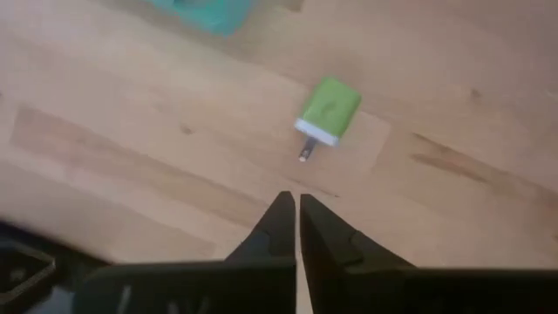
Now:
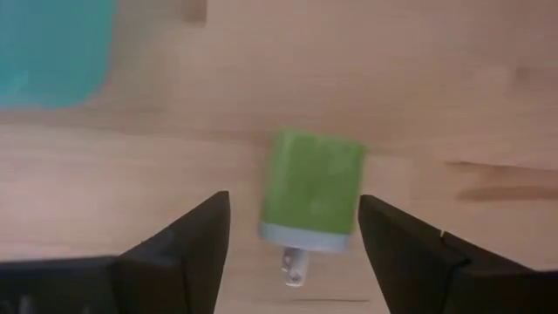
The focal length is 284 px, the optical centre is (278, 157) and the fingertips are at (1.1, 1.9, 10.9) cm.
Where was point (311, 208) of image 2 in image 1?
[324, 117]
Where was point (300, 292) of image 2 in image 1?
[303, 173]
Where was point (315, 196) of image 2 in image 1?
[329, 111]
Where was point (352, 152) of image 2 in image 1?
[354, 97]
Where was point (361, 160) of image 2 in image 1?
[357, 104]
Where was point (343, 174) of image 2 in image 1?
[346, 105]
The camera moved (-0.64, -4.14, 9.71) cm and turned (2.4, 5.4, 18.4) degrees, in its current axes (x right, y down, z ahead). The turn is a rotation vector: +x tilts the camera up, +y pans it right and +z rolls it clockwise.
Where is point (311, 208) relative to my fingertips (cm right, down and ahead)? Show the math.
Match in image 1: (324, 117)
Lens distortion: small
With the camera's turn undone = (324, 117) rotated by (-2.4, -5.4, -18.4) degrees = (284, 121)
Parallax in y = 121 - 208 = -87 px
Pixels from centre = 121 - 157 = -36 px
Depth = (focal length * move down - pixels from centre * move ahead) / parallax = (284 * (-4.14) - (-36) * 9.71) / (-87) = (-1175.76 - (-349.56)) / (-87) = -826.2 / (-87) = 9.5 cm
Right of the camera = (x - centre x) * depth / focal length = (311 - 278) * 9.5 / 284 = 1.1 cm
Down from the camera = (y - centre y) * depth / focal length = (208 - 157) * 9.5 / 284 = 1.7 cm
Offset = (right, down, depth) - fingertips = (1.1, 1.7, 9.5) - (1.1, 1.9, 10.9) = (0.0, -0.2, -1.4) cm
Between the fingers? yes
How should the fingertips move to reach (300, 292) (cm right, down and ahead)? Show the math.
Match in image 1: (303, 173)
Lens distortion: small
With the camera's turn undone = (303, 173) rotated by (-2.4, -5.4, -18.4) degrees = (282, 180)
Parallax in y = 180 - 292 = -112 px
Pixels from centre = 180 - 157 = 23 px
Depth = (focal length * move down - pixels from centre * move ahead) / parallax = (284 * (-4.14) - 23 * 9.71) / (-112) = (-1175.76 - 223.33) / (-112) = -1399.09 / (-112) = 12.5 cm
Right of the camera = (x - centre x) * depth / focal length = (300 - 278) * 12.5 / 284 = 1.0 cm
Down from the camera = (y - centre y) * depth / focal length = (292 - 157) * 12.5 / 284 = 5.9 cm
Offset = (right, down, depth) - fingertips = (1.0, 5.9, 12.5) - (1.1, 1.9, 10.9) = (-0.1, 4.0, 1.6) cm
Between the fingers? no
